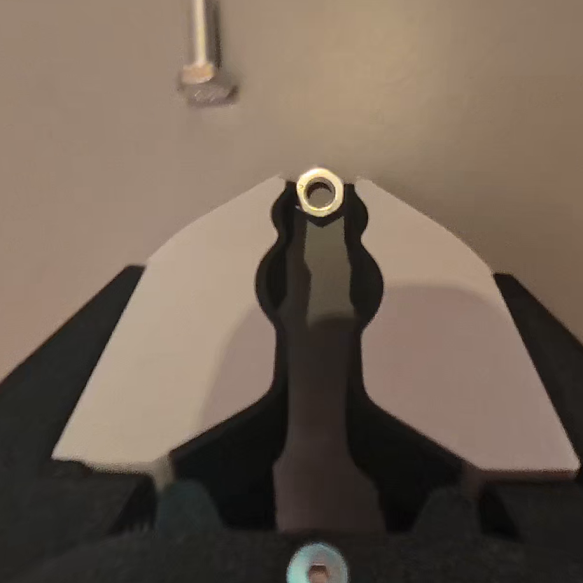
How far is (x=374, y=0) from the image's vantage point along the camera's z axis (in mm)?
134

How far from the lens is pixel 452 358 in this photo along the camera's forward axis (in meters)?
0.078

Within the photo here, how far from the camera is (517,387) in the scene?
0.074 meters

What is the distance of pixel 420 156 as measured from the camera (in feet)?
0.458

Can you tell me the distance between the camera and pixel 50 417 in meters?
0.073

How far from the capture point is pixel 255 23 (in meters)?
0.140

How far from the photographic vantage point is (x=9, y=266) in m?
0.163

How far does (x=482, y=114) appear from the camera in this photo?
0.135m

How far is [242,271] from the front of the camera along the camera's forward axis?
3.72 inches
